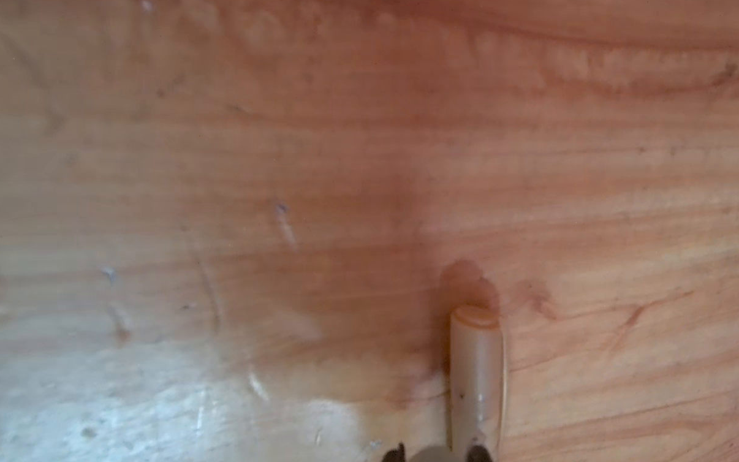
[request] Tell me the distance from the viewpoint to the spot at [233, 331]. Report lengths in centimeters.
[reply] About 9.3 cm.
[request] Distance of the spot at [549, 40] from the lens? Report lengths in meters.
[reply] About 0.086 m.
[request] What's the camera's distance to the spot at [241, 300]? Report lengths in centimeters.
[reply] About 9.1 cm.
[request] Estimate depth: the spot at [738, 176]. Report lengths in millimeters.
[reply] About 111 mm.
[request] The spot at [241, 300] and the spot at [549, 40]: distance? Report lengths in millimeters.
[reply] About 85 mm.
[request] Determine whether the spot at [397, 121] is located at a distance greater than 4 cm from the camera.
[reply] Yes.
